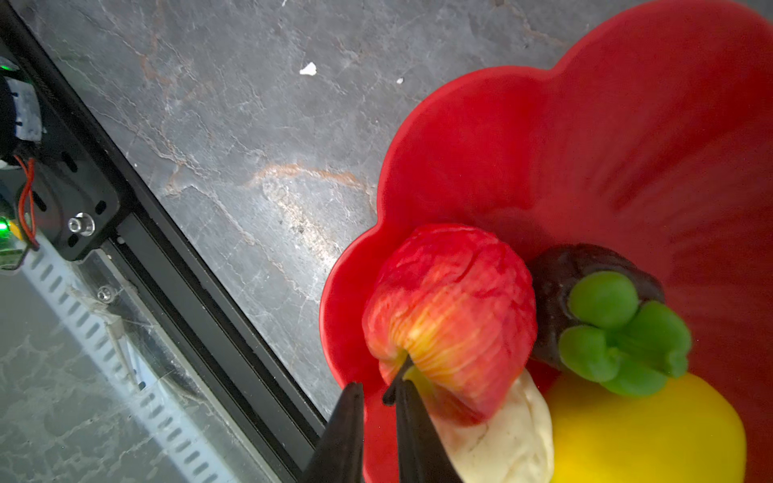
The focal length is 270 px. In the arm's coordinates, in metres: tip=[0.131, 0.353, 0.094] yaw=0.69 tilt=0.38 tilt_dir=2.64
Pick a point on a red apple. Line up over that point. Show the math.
Red apple: pixel (452, 318)
Where the gripper would land: (393, 307)
Gap right in the picture ~ 0.026 m
Gap up in the picture ~ 0.028 m, ignoring height (the point only appears below the landing spot because of the viewpoint)
Picture right, in the arm's axes = (cos(yaw), sin(yaw)) = (cos(0.69), sin(0.69)) = (0.771, 0.637)
Picture up, in the arm's axes = (-sin(yaw), cos(yaw)) = (-0.637, 0.771)
Move = gap right * picture right + gap up * picture up = 0.026 * (0.771, 0.637) + 0.028 * (-0.637, 0.771) = (0.002, 0.038) m
Goal = tip + move = (0.131, 0.353) + (0.002, 0.038) = (0.133, 0.391) m
Distance to move = sqrt(0.002**2 + 0.038**2) = 0.038 m
Lined up before the move (within 0.02 m)? 0.038 >= 0.02, so no
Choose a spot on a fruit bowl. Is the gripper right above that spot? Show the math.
Fruit bowl: pixel (460, 125)
Where the gripper would land: (393, 307)
Gap right in the picture ~ 0.034 m
Gap up in the picture ~ 0.094 m
Picture right, in the arm's axes = (cos(yaw), sin(yaw)) = (cos(0.69), sin(0.69)) = (0.771, 0.637)
Picture up, in the arm's axes = (-sin(yaw), cos(yaw)) = (-0.637, 0.771)
Move = gap right * picture right + gap up * picture up = 0.034 * (0.771, 0.637) + 0.094 * (-0.637, 0.771) = (-0.034, 0.094) m
Goal = tip + move = (0.131, 0.353) + (-0.034, 0.094) = (0.097, 0.447) m
Distance to move = sqrt((-0.034)**2 + 0.094**2) = 0.100 m
Lined up (within 0.02 m)? 0.100 >= 0.02, so no
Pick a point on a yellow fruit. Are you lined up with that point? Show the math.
Yellow fruit: pixel (648, 435)
Where the gripper would land: (393, 307)
Gap right in the picture ~ 0.111 m
Gap up in the picture ~ -0.028 m
Picture right, in the arm's axes = (cos(yaw), sin(yaw)) = (cos(0.69), sin(0.69)) = (0.771, 0.637)
Picture up, in the arm's axes = (-sin(yaw), cos(yaw)) = (-0.637, 0.771)
Move = gap right * picture right + gap up * picture up = 0.111 * (0.771, 0.637) + (-0.028) * (-0.637, 0.771) = (0.103, 0.049) m
Goal = tip + move = (0.131, 0.353) + (0.103, 0.049) = (0.234, 0.402) m
Distance to move = sqrt(0.103**2 + 0.049**2) = 0.114 m
Lined up (within 0.02 m)? 0.114 >= 0.02, so no
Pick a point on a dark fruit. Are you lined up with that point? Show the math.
Dark fruit: pixel (556, 268)
Where the gripper would land: (393, 307)
Gap right in the picture ~ 0.077 m
Gap up in the picture ~ 0.035 m
Picture right, in the arm's axes = (cos(yaw), sin(yaw)) = (cos(0.69), sin(0.69)) = (0.771, 0.637)
Picture up, in the arm's axes = (-sin(yaw), cos(yaw)) = (-0.637, 0.771)
Move = gap right * picture right + gap up * picture up = 0.077 * (0.771, 0.637) + 0.035 * (-0.637, 0.771) = (0.037, 0.076) m
Goal = tip + move = (0.131, 0.353) + (0.037, 0.076) = (0.168, 0.429) m
Distance to move = sqrt(0.037**2 + 0.076**2) = 0.085 m
Lined up (within 0.02 m)? 0.085 >= 0.02, so no
